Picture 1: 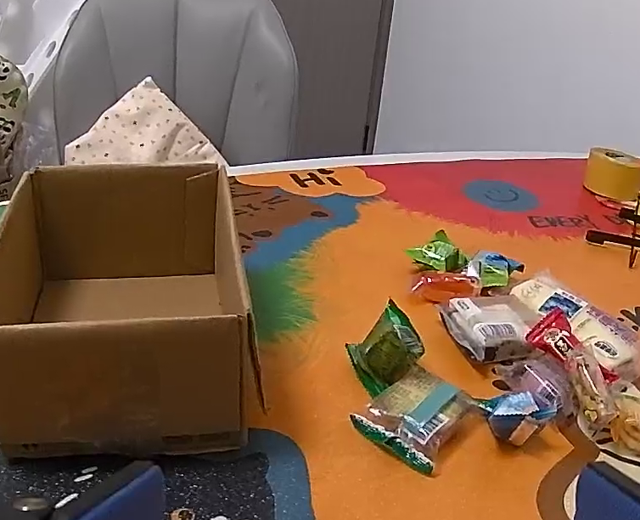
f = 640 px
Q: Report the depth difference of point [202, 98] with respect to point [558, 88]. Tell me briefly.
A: That's about -200 millimeters.
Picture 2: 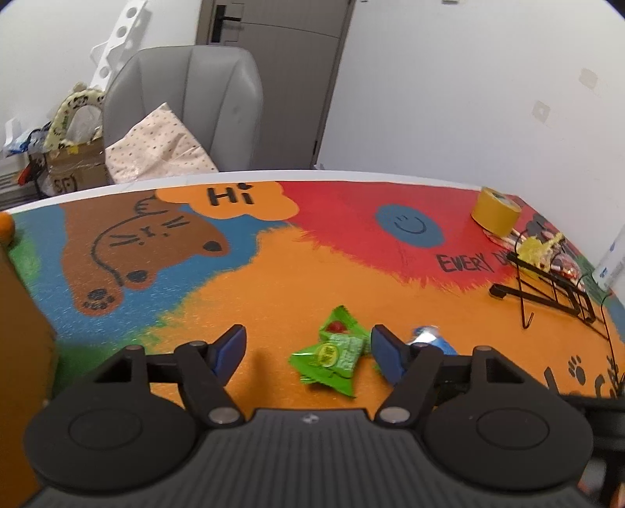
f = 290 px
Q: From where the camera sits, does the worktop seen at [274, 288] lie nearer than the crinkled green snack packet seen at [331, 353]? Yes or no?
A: no
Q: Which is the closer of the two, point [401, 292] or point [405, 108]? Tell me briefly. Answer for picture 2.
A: I'd say point [401, 292].
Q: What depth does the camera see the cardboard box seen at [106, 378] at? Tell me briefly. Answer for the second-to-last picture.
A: Roughly 310 millimeters.
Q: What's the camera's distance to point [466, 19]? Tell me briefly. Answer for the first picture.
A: 1760 millimeters from the camera.
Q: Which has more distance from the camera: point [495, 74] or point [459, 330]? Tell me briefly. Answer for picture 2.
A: I think point [495, 74].
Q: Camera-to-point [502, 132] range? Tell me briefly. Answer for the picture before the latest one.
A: The depth is 1669 millimeters.
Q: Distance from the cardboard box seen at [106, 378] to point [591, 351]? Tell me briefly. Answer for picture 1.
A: Roughly 316 millimeters.
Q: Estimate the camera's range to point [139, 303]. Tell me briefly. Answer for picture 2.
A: About 192 millimeters from the camera.
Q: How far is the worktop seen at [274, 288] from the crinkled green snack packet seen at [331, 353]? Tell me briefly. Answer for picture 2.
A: They're about 83 millimeters apart.
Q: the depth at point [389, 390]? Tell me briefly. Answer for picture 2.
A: Around 180 millimeters.
